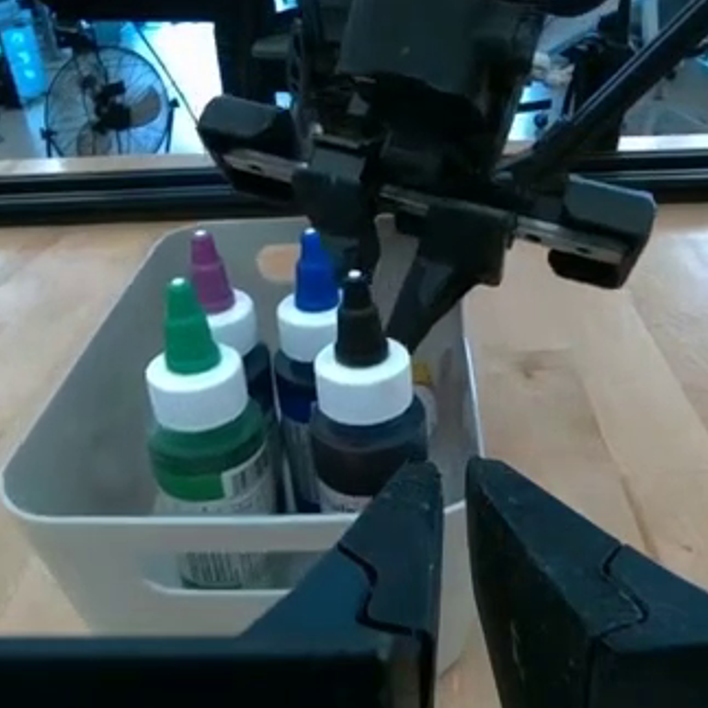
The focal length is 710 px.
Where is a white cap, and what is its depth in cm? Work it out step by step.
Location: (200, 402)
Edges: (150, 397), (244, 383)
Span in the image = √((244 - 150)² + (397 - 383)²) = 95 px
Actual span ≈ 2.6 cm
Depth = focal length × actual span / span in the image = 710 × 2.6 / 95 = 19.4 cm
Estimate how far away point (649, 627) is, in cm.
5.8
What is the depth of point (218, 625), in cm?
19.7
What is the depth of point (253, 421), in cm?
20.7
